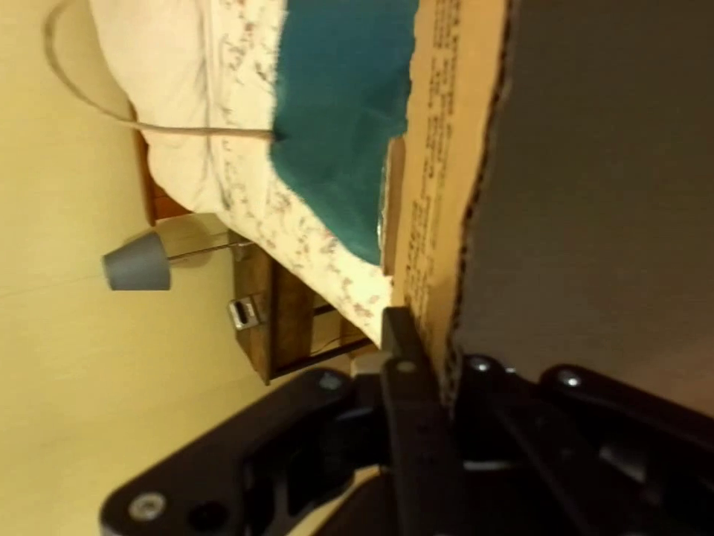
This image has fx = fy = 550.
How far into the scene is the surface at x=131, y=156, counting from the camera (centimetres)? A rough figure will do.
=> 171
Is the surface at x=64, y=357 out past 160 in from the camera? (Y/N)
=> N
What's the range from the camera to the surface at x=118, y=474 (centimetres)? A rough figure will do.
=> 230
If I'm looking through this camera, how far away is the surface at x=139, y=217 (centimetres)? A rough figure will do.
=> 182
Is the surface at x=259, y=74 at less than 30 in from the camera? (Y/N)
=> N
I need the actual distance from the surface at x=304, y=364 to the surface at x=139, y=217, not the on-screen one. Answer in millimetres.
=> 851
